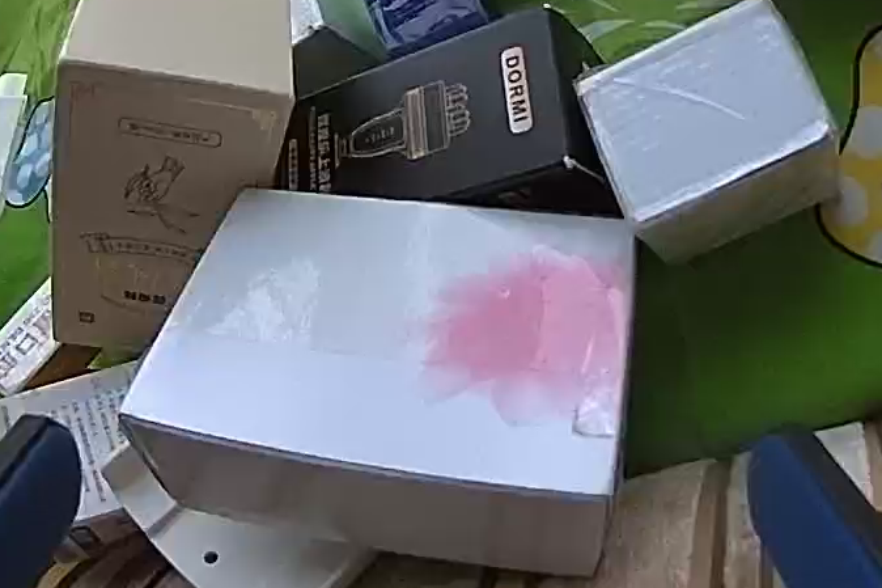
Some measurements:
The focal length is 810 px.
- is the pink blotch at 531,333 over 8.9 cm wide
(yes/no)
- No.
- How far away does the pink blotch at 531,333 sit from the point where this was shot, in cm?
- 14.0 cm.
